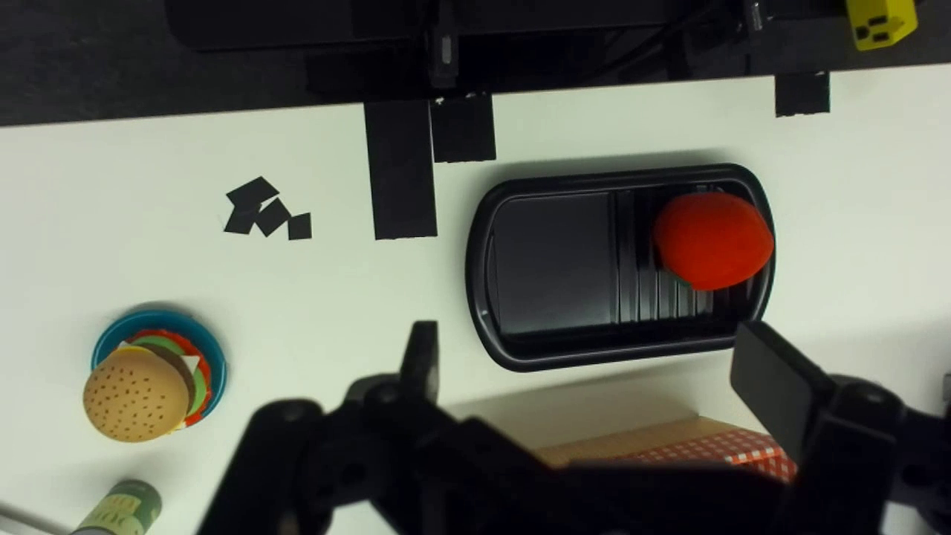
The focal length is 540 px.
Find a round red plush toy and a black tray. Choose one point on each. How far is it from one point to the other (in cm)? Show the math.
Round red plush toy: pixel (712, 241), depth ≈ 40.1 cm
Black tray: pixel (553, 261), depth ≈ 46.0 cm
Offset across the image ≈ 11.0 cm
Depth offset = 46.0 - 40.1 = 5.9 cm
Distance = sqrt(offset across the image^2 + depth offset^2) = sqrt(11.0^2 + 5.9^2) = 12.5 cm
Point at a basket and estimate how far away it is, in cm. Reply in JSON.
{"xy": [686, 449], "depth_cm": 43.0}
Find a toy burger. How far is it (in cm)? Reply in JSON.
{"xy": [138, 393], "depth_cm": 37.8}
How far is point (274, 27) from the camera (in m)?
0.40
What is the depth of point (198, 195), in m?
0.42
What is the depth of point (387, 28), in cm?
40.9
